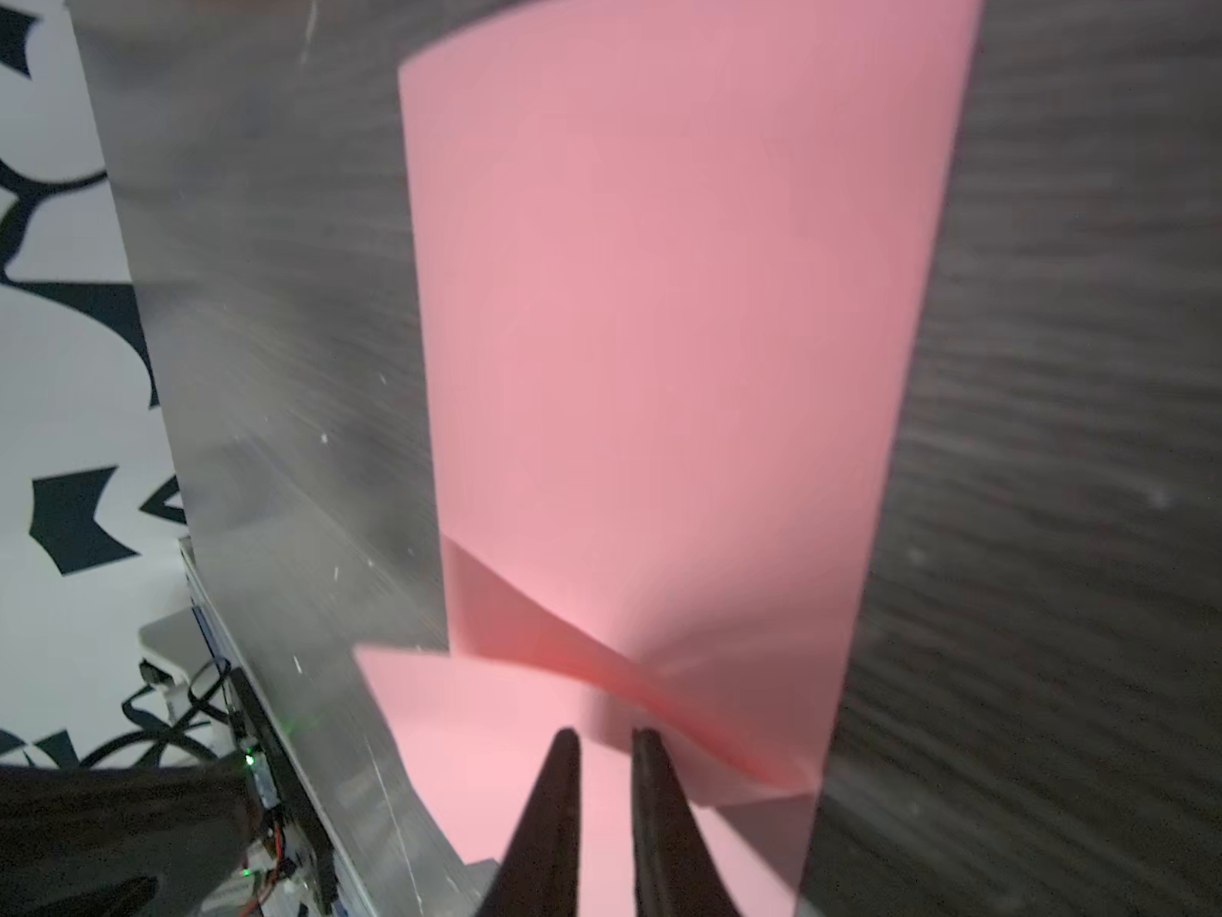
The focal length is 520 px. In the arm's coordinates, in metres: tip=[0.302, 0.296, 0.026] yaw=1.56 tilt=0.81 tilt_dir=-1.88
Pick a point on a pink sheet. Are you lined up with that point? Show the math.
Pink sheet: pixel (663, 311)
Going straight down, the gripper lands at: (637, 728)
Error right in the picture ≈ 0.007 m
Error up in the picture ≈ 0.072 m
Picture right, in the arm's axes = (cos(yaw), sin(yaw)) = (cos(1.56), sin(1.56)) = (0.011, 1.000)
Picture up, in the arm's axes = (-sin(yaw), cos(yaw)) = (-1.000, 0.011)
Move = error right × picture right + error up × picture up = 0.007 × (0.011, 1.000) + 0.072 × (-1.000, 0.011) = (-0.072, 0.008) m
Target = tip + move = (0.302, 0.296) + (-0.072, 0.008) = (0.230, 0.304) m
Distance to move = √((-0.072)² + 0.008²) = 0.072 m
Lined up (within 0.02 m)? 0.072 ≥ 0.02, so no
